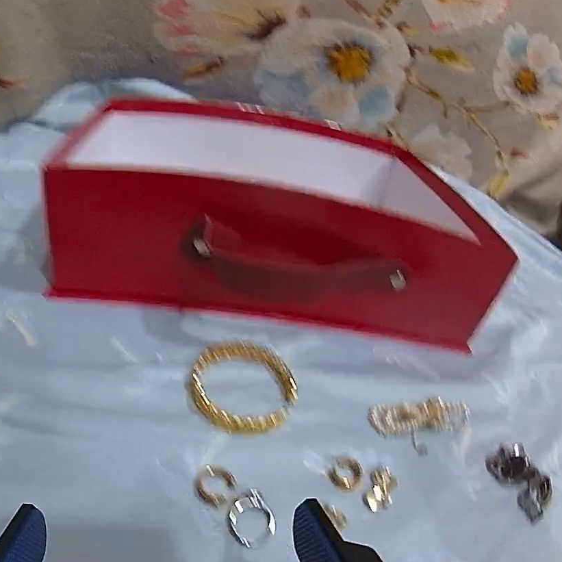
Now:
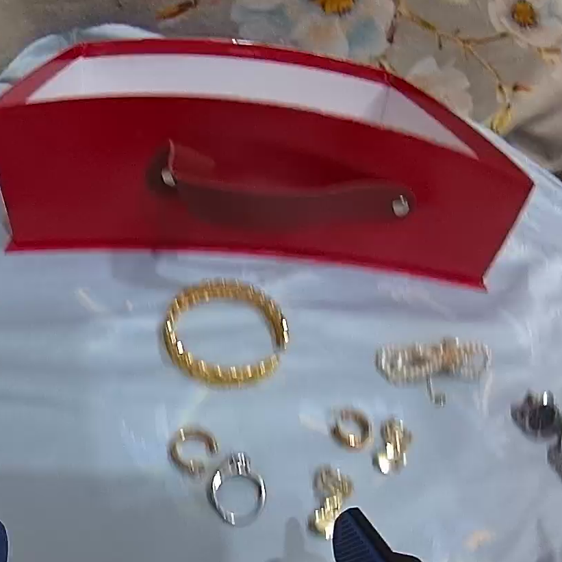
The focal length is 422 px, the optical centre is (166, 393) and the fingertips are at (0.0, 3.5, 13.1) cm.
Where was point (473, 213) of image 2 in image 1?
[461, 286]
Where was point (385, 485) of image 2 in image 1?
[372, 520]
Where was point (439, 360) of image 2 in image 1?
[423, 417]
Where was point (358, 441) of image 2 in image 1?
[351, 484]
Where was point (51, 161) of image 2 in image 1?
[99, 222]
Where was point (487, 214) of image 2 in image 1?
[473, 287]
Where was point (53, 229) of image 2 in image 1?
[91, 281]
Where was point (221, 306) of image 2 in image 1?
[239, 364]
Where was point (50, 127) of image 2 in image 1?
[100, 192]
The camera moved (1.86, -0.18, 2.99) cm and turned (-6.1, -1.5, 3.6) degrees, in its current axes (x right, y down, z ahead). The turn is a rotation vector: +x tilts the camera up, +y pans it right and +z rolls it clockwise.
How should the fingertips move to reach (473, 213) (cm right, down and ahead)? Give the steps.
In image 1: (461, 286)
Lens distortion: too large to triangulate
Depth: about 18.8 cm
Right of the camera: about 18.6 cm
Down from the camera: about -10.9 cm
From the fingertips = (right, down, depth) - fingertips = (18.6, -10.9, 18.8) - (0.0, 3.5, 13.1) = (18.6, -14.4, 5.7) cm
Would closing now pinch that exact spot? no
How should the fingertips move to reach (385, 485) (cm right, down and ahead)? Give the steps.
In image 1: (372, 520)
Lens distortion: too large to triangulate
Depth: about 15.1 cm
Right of the camera: about 8.8 cm
Down from the camera: about 3.7 cm
From the fingertips = (right, down, depth) - fingertips = (8.8, 3.7, 15.1) - (0.0, 3.5, 13.1) = (8.8, 0.2, 2.0) cm
Would closing now pinch that exact spot? no
